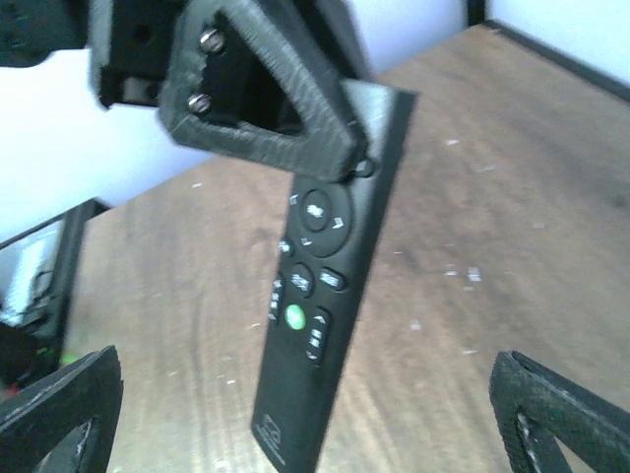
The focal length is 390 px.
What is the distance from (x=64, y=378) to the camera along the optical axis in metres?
0.078

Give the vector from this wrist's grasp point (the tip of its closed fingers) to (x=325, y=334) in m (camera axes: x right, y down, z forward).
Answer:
(0.002, -0.002, 0.032)

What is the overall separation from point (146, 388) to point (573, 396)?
0.414 metres

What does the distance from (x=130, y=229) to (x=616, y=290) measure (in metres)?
0.593

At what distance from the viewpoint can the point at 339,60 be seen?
126mm

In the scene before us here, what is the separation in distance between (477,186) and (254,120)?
0.325 m

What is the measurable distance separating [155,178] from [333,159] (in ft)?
2.173

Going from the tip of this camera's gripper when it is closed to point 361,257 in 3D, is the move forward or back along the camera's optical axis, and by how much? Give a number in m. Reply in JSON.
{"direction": "forward", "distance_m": 0.021}

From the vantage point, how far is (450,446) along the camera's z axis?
0.274 meters

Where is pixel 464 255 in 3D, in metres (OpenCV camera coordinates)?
(0.143, 0.018, 0.362)

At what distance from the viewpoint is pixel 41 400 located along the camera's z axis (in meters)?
0.070

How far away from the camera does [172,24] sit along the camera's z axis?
0.134 m

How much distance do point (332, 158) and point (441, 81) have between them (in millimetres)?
506

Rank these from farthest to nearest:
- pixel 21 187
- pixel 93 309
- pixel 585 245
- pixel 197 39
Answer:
pixel 21 187 → pixel 93 309 → pixel 585 245 → pixel 197 39

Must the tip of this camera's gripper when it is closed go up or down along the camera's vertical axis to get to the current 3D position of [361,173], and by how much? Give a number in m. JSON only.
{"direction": "up", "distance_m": 0.052}

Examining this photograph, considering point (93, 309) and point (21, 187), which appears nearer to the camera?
point (93, 309)

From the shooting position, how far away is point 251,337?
389mm

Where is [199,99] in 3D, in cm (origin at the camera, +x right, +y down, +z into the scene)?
(-3.9, -4.8, 13.2)

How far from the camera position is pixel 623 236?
1.053 feet

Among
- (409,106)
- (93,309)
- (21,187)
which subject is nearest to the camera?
(409,106)

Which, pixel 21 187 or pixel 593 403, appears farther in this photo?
pixel 21 187

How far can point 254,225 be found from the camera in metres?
0.490

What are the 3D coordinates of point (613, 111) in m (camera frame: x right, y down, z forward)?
(0.319, -0.132, 0.403)

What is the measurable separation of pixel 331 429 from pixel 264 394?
0.182 metres

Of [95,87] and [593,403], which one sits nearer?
[593,403]

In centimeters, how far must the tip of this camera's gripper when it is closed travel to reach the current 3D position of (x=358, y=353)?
25.7

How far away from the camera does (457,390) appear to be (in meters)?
0.295
